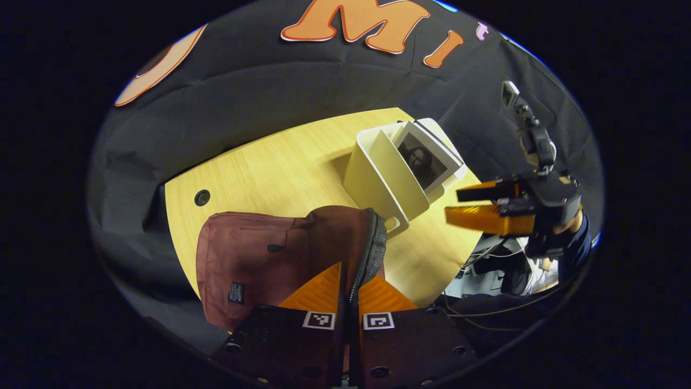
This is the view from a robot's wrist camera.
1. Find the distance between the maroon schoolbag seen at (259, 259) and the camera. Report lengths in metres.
0.302
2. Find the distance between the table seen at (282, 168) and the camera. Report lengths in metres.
0.499
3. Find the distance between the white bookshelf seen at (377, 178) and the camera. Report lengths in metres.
0.356
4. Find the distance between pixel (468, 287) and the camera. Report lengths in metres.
1.206
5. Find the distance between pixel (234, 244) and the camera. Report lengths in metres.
0.300
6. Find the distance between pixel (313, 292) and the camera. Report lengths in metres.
0.094
